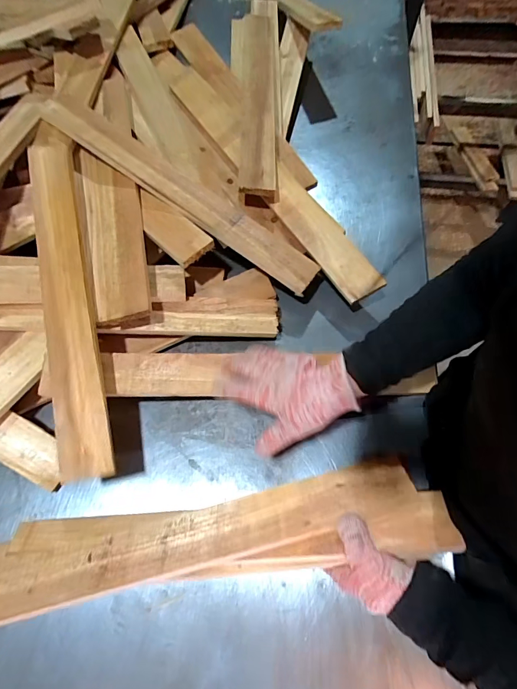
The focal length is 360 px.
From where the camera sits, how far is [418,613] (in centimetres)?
34.3

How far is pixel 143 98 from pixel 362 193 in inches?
17.72

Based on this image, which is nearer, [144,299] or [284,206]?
[144,299]

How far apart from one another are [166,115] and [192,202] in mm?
228

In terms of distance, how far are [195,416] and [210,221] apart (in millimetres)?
301

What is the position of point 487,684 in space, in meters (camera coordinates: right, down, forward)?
(0.186, 0.276, 0.292)

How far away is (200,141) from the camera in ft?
2.179

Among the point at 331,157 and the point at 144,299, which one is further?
the point at 331,157

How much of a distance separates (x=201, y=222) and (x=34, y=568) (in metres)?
0.493

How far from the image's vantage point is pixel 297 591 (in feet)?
1.444

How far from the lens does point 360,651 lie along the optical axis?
413 millimetres

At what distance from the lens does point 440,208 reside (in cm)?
159.7

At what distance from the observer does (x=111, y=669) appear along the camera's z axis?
1.379 ft

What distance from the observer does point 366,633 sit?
41.8 cm

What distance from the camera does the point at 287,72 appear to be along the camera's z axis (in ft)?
2.589

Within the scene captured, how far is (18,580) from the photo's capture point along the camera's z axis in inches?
15.39

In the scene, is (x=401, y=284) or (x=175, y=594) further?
(x=401, y=284)

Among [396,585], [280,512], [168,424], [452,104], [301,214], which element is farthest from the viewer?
[452,104]

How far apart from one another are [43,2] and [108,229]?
62.5 cm

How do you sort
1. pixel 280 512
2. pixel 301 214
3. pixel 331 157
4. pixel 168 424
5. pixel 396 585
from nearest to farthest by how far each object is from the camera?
pixel 396 585, pixel 280 512, pixel 168 424, pixel 301 214, pixel 331 157

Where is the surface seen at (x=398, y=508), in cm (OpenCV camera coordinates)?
(15.2, 17.9, 39.2)

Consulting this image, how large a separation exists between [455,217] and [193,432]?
158.7cm

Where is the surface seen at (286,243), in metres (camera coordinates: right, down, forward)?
(0.045, -0.162, 0.577)
